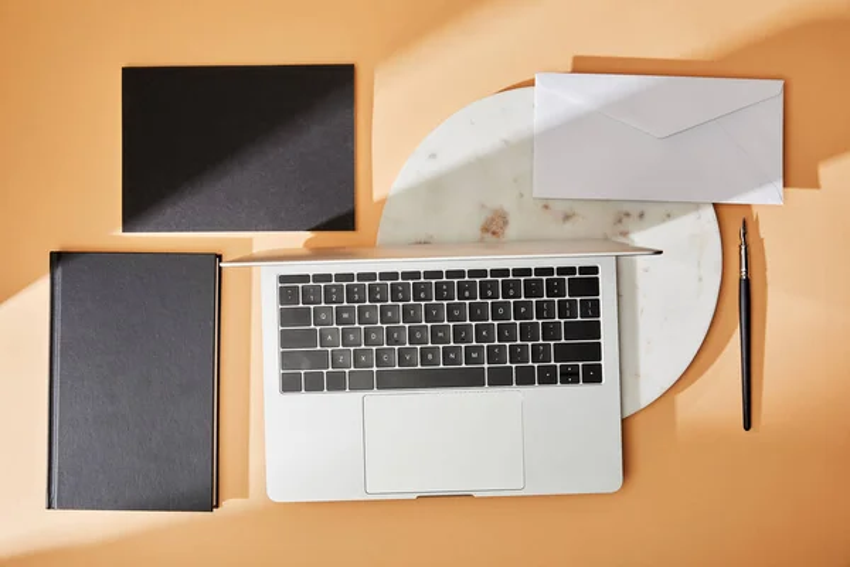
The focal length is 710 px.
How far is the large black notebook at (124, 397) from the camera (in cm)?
92.5
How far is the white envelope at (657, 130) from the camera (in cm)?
91.1
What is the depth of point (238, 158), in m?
0.929
